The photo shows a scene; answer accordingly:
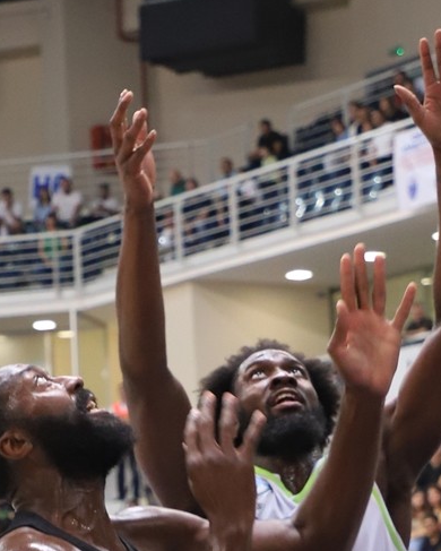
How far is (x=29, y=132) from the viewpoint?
32198 millimetres

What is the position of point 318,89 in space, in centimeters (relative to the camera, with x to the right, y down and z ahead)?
(152, -289, 2931)

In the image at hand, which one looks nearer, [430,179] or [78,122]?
[430,179]

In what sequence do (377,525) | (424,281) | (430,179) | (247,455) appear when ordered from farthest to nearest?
1. (424,281)
2. (430,179)
3. (377,525)
4. (247,455)

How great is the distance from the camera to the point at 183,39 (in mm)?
28414

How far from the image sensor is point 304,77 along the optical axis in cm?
2950

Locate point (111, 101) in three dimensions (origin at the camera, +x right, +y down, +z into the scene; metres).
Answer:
(-1.81, -2.89, 31.27)

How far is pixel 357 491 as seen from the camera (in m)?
3.55

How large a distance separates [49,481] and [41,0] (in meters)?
28.9

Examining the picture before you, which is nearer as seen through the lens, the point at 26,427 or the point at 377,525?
the point at 26,427

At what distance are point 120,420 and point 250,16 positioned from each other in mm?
24973

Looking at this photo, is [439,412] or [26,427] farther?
[439,412]

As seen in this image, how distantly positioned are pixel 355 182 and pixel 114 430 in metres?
20.4

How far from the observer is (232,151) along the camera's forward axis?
98.7 ft

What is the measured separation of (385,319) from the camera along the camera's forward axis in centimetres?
352

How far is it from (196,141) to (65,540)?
88.9ft

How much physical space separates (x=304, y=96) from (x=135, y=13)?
3804 millimetres

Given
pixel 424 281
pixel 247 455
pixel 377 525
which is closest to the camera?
pixel 247 455

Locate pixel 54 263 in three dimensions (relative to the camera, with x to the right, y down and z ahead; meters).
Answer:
(-2.48, -0.19, 28.28)

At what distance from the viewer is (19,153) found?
3230 cm

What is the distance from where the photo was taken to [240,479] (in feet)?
9.90

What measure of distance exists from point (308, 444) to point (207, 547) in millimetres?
1243

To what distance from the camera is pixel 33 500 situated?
338 centimetres
